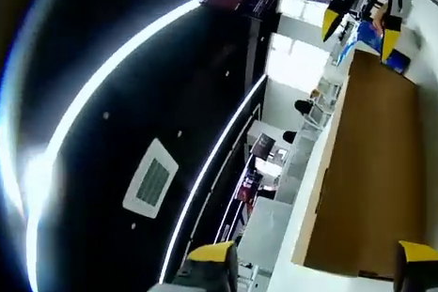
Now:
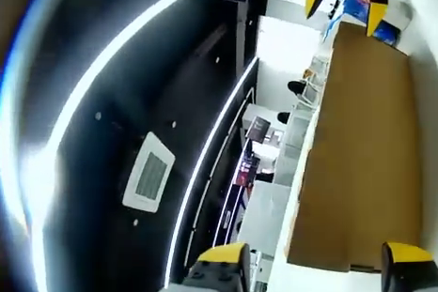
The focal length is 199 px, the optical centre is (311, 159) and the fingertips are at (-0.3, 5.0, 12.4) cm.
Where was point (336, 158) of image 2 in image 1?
[347, 173]
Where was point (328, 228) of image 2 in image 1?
[338, 234]
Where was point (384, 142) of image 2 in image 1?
[390, 161]
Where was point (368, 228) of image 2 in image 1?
[376, 234]
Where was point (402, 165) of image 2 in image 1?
[406, 182]
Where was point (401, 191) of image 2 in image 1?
[405, 203]
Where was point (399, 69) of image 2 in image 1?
[408, 97]
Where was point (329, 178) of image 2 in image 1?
[340, 191]
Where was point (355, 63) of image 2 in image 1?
[368, 89]
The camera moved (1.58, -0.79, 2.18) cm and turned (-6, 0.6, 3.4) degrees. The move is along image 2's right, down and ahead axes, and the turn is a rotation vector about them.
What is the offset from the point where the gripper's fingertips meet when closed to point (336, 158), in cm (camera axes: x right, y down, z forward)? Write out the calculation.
Match in image 1: (347, 173)
Lens distortion: small
Corrected for the turn = (347, 173) rotated by (6, -0.6, -3.4) degrees = (345, 150)
Shift in x = 345 − 336 = 9 px, too small to triangulate
Estimated depth ≈ 15.2 cm
Right of the camera = (x − centre x) × depth ÷ focal length = (336 − 311) × 15.2 ÷ 199 = 1.9 cm
Down from the camera = (y − centre y) × depth ÷ focal length = (158 − 159) × 15.2 ÷ 199 = -0.1 cm
From the fingertips = (right, down, depth) − fingertips = (1.9, -0.1, 15.2) − (-0.3, 5.0, 12.4) = (2.2, -5.1, 2.8) cm
Between the fingers? no
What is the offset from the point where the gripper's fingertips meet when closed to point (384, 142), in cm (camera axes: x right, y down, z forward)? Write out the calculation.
Match in image 1: (390, 161)
Lens distortion: small
Corrected for the turn = (390, 161) rotated by (6, -0.6, -3.4) degrees = (387, 136)
Shift in y = 136 − 142 = -6 px, too small to triangulate
Estimated depth ≈ 17.6 cm
Right of the camera ≈ 6.9 cm
Down from the camera ≈ -1.6 cm
From the fingertips = (right, down, depth) − fingertips = (6.9, -1.6, 17.6) − (-0.3, 5.0, 12.4) = (7.2, -6.6, 5.2) cm
Between the fingers? no
